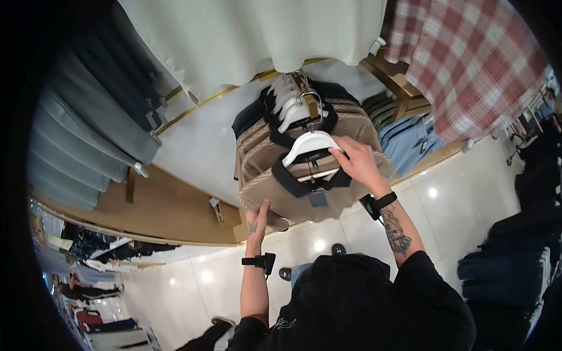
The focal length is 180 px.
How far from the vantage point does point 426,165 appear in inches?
63.71

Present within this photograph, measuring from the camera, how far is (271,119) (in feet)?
1.634

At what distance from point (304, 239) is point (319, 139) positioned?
1267 mm

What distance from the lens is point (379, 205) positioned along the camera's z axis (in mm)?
407

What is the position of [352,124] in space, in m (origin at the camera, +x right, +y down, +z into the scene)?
(0.168, -0.191, 0.557)

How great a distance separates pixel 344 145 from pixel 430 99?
0.246 meters

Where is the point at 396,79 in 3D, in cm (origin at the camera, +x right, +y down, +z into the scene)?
(27.3, -29.4, 40.3)

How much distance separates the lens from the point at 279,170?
0.421 meters

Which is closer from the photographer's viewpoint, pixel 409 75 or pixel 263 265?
pixel 409 75

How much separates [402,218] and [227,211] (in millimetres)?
1314

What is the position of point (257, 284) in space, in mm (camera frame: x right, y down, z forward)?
(-118, 280, 420)

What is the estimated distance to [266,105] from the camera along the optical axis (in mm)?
532

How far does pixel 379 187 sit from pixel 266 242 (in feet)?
4.323

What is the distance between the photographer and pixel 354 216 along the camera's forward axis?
57.13 inches

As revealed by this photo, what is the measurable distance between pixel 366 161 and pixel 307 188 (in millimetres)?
173

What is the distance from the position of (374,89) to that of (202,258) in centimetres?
197.0

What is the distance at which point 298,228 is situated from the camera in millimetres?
1432

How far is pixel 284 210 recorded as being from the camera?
24.33 inches

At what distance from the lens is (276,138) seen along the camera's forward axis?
1.649 feet

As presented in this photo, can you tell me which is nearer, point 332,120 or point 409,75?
point 409,75
